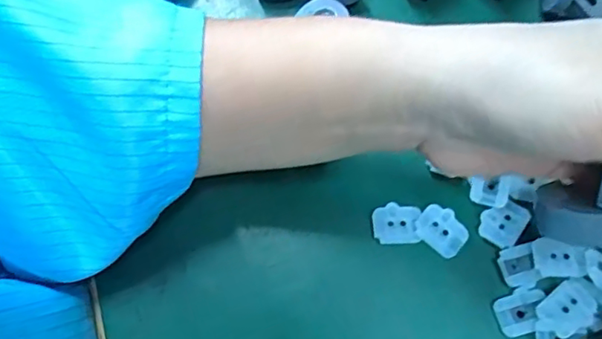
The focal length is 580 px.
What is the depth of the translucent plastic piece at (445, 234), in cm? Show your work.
Edges: (422, 212), (463, 246)
Physical span ≈ 2.3 cm
Apparent span = √((463 - 422)² + (246 - 212)²) = 53 px
Distance from the camera = focal length × physical span / apparent span = 580 × 2.3 / 53 = 25.2 cm
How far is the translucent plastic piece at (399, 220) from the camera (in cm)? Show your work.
Edges: (371, 214), (420, 214)
Physical span ≈ 2.1 cm
Apparent span = 420 - 371 = 49 px
Distance from the camera = focal length × physical span / apparent span = 580 × 2.1 / 49 = 24.9 cm
